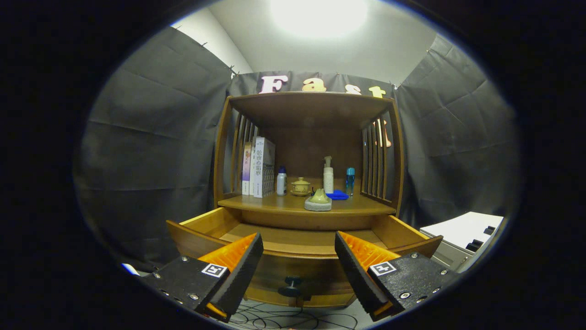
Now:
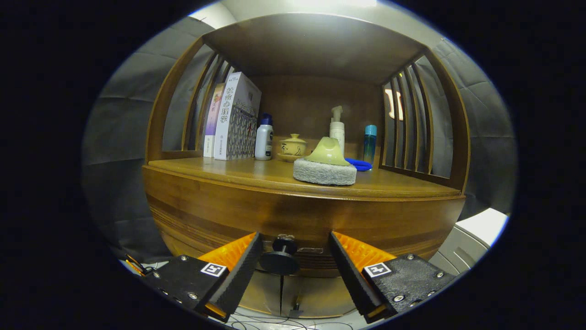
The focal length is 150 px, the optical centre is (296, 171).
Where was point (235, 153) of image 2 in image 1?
[265, 192]
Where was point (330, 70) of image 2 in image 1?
[322, 124]
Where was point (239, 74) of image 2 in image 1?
[263, 139]
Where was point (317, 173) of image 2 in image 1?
[314, 207]
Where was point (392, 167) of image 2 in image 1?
[366, 193]
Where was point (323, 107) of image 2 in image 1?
[319, 152]
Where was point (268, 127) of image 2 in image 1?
[284, 175]
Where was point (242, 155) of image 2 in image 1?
[268, 192]
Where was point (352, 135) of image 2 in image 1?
[339, 172]
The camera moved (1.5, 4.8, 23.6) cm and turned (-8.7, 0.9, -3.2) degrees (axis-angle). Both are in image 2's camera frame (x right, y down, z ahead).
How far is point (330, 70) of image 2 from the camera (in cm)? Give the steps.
Match in image 1: (322, 124)
Lens distortion: too large to triangulate
Depth by eye ≈ 38.4 cm
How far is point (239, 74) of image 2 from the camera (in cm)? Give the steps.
Match in image 1: (263, 139)
Lens distortion: too large to triangulate
Depth by eye ≈ 26.4 cm
